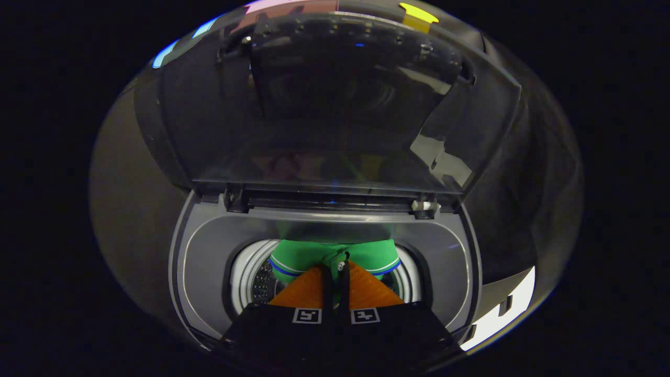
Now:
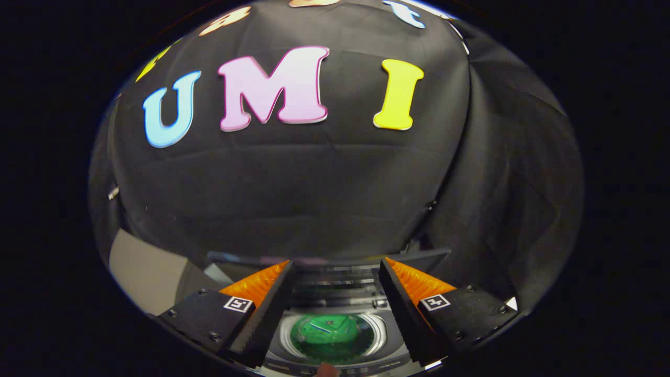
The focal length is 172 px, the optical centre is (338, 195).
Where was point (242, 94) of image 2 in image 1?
out of view
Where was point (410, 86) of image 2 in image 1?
out of view
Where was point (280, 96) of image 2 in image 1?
out of view
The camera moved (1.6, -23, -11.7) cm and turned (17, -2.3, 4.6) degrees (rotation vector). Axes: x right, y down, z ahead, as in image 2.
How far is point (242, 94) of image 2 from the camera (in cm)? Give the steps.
Match in image 1: out of view, so can't triangulate
Estimated depth ≈ 36.9 cm
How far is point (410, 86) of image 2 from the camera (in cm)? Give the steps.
Match in image 1: out of view, so can't triangulate
Estimated depth ≈ 41.5 cm
